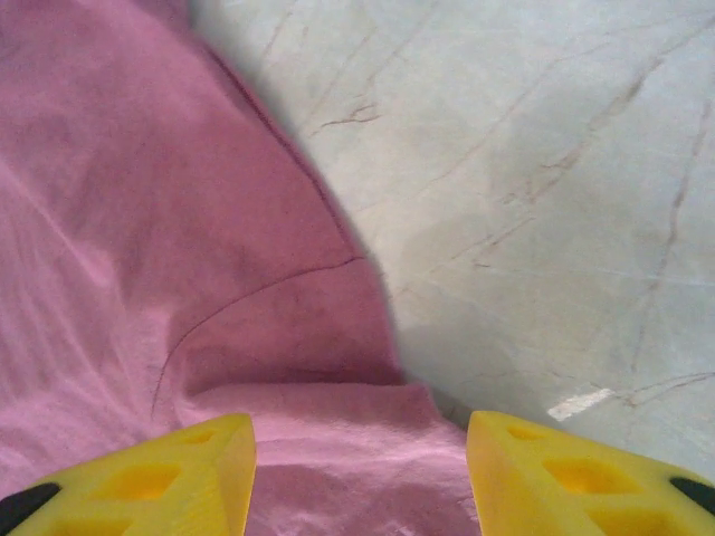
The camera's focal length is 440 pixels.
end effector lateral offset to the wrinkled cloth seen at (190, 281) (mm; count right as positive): -60
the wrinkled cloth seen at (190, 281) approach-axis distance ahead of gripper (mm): 71
